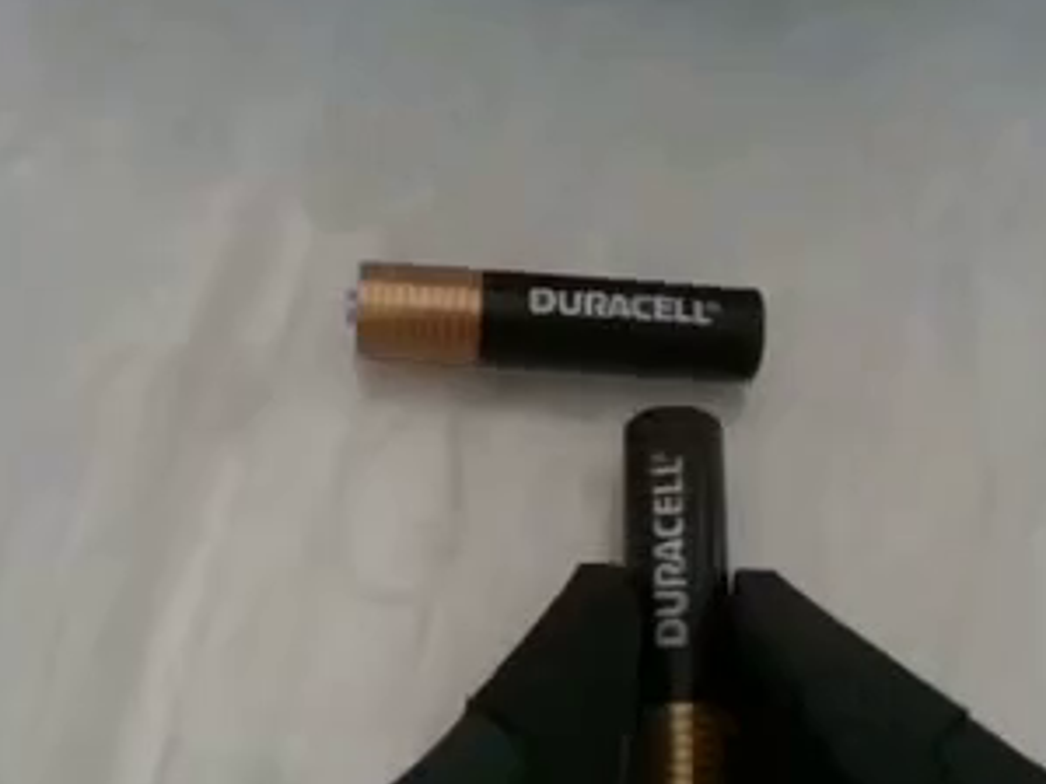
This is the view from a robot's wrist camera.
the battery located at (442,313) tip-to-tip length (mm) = 36
